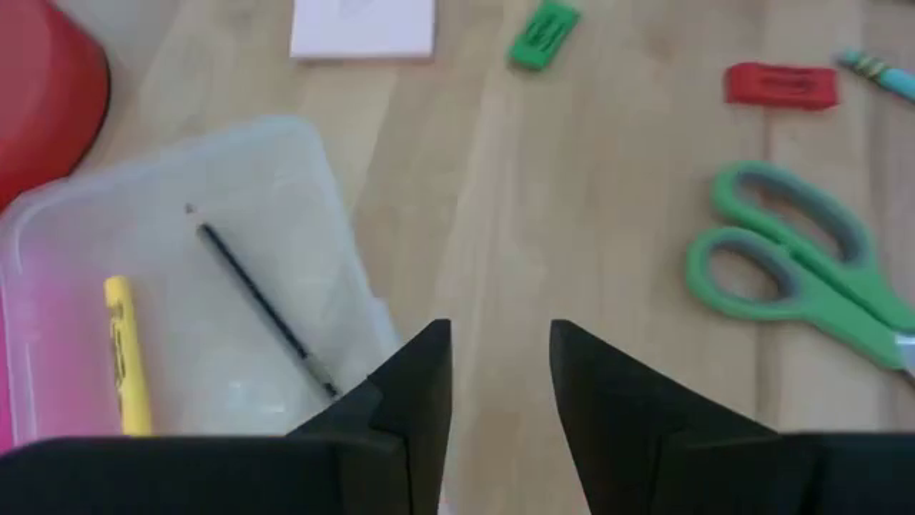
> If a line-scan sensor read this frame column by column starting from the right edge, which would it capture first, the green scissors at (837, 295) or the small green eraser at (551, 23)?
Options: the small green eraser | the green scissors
the green scissors
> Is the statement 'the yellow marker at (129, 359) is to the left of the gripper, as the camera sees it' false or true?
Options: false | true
true
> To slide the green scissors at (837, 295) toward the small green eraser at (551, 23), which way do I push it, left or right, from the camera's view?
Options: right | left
left
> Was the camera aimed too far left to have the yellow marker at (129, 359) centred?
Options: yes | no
no
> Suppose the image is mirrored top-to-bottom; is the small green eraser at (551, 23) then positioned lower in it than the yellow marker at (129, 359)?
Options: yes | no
yes
